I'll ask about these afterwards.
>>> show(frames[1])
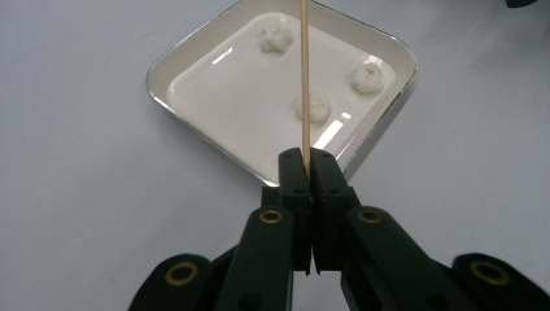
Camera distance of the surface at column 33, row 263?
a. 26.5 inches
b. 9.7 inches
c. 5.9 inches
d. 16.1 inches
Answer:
c
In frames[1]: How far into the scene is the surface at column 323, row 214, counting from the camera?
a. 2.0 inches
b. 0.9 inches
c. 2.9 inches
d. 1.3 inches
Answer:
c
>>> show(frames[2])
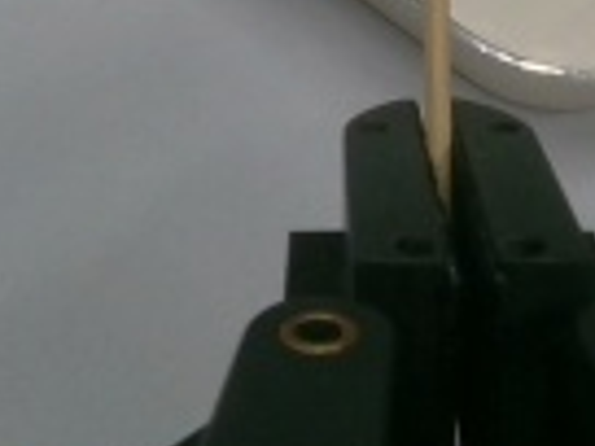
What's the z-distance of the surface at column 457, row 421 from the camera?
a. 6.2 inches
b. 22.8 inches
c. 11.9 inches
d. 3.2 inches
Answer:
d
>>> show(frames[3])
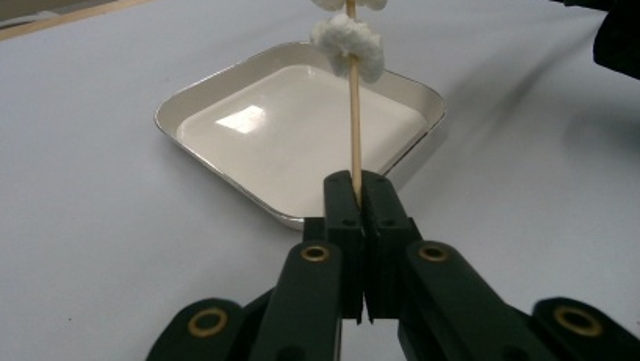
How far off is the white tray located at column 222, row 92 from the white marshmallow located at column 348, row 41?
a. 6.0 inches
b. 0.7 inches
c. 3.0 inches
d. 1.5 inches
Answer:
a
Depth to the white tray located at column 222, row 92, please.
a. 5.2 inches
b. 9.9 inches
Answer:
b
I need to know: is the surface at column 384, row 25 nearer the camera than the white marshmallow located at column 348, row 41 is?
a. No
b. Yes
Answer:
a
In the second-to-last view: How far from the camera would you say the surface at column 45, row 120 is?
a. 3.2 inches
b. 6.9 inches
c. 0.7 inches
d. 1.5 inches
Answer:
b
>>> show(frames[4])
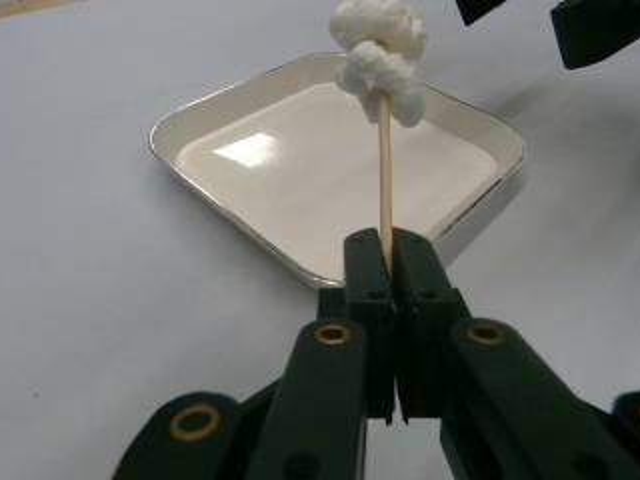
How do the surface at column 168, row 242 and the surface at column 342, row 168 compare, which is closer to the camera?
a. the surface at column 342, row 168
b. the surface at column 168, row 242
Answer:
b
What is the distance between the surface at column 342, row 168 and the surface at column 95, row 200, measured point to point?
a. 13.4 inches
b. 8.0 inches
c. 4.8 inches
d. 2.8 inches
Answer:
c
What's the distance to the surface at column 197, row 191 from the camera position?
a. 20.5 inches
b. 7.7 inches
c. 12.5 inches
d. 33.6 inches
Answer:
b
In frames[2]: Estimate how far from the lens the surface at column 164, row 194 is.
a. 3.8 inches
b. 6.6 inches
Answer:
b
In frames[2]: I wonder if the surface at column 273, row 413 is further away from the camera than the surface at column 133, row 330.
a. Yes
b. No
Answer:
b
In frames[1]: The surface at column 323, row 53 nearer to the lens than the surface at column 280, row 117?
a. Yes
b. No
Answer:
b
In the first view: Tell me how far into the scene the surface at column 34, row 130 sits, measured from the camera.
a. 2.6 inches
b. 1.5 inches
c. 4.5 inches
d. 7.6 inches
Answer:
d
